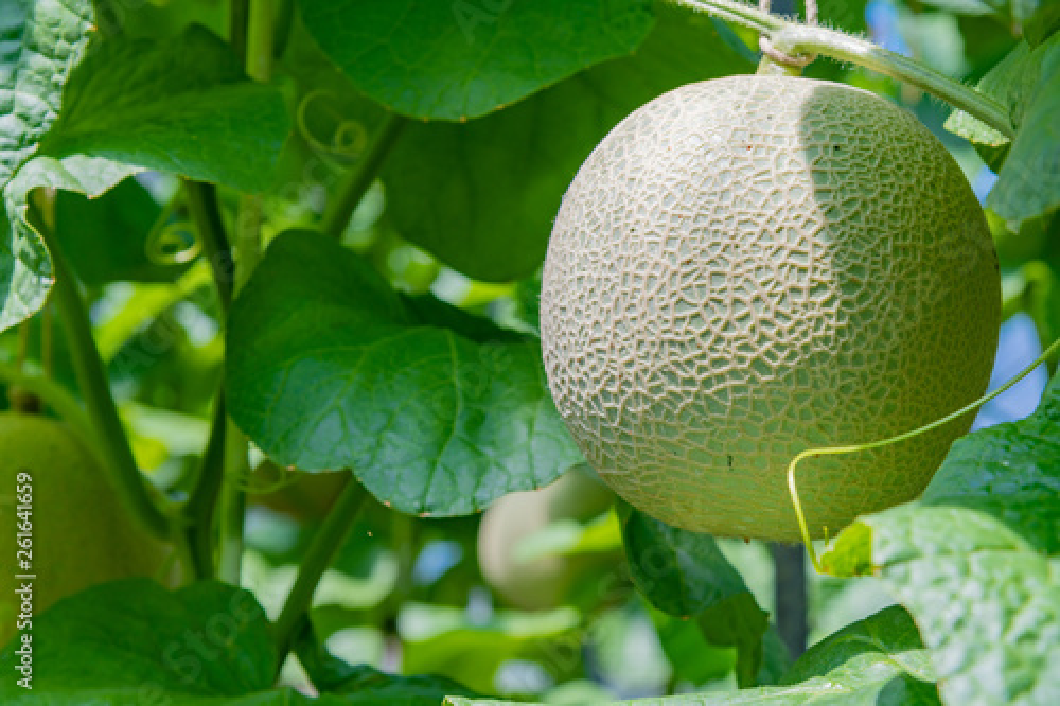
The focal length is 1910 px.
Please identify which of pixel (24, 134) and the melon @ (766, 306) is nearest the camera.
the melon @ (766, 306)
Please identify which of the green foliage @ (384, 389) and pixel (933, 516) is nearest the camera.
pixel (933, 516)
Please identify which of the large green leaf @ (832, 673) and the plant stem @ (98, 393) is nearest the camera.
the large green leaf
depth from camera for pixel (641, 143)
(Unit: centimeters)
58.0 cm
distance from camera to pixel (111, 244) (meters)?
0.972 m
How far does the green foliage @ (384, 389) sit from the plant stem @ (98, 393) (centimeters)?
13.6 cm
